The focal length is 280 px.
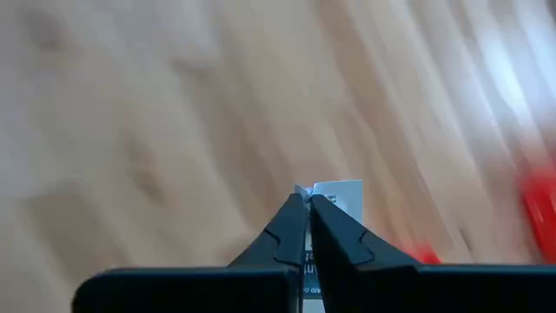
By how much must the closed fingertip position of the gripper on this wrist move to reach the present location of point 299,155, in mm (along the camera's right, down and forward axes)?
(5, -20, 133)

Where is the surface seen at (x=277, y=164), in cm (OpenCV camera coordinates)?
(-0.3, 0.6, 23.8)

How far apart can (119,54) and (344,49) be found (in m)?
0.18

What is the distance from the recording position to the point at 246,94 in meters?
0.23

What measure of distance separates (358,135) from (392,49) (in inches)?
3.43

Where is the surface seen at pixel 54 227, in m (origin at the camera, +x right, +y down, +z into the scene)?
(-0.165, 0.051, 0.203)

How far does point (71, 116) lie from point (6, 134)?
0.140 ft

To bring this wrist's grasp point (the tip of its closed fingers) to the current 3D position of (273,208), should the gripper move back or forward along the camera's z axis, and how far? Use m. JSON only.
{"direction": "forward", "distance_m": 0.128}

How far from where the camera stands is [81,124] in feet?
0.68

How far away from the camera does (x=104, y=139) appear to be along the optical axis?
210 millimetres

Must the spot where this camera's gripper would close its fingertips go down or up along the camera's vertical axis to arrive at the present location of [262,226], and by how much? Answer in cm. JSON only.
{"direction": "down", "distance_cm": 4.0}

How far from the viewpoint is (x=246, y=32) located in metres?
0.23

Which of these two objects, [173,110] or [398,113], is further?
[398,113]

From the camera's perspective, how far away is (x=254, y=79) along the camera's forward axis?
23.4 cm

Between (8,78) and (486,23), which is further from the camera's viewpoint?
(486,23)

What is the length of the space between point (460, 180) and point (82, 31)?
352 millimetres

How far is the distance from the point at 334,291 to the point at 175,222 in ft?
0.59

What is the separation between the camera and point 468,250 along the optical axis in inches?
10.88

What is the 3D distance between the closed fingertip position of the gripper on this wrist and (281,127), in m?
0.14

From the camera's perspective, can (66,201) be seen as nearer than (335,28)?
Yes

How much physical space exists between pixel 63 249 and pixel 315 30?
0.865ft

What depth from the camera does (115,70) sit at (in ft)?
0.69

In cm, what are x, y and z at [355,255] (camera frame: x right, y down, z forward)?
(1.6, 2.1, 6.1)

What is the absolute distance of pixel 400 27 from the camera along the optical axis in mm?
262

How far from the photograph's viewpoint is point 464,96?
0.28 meters
